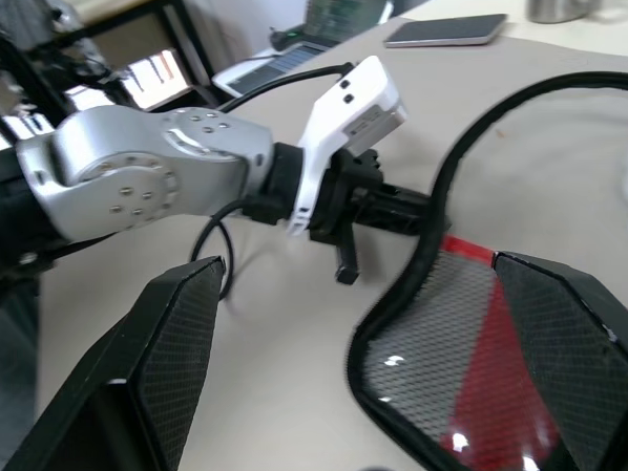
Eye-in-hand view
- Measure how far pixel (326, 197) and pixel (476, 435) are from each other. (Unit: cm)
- My estimate is 14.7 centimetres.
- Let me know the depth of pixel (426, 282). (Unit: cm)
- Somewhere near 25.9 centimetres.
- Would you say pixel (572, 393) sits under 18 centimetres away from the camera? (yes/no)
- yes
